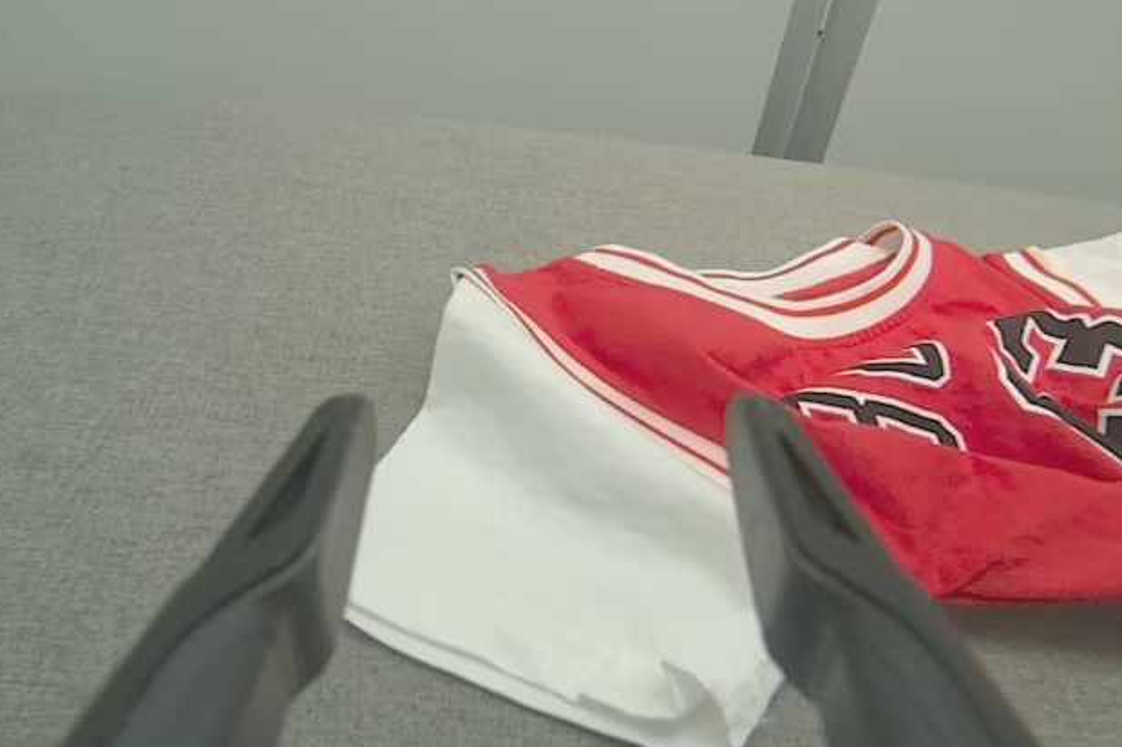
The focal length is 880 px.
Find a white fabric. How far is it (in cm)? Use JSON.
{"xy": [551, 572], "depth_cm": 23.5}
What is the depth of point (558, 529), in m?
0.245
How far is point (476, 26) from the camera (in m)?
0.776
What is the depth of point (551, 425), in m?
0.256
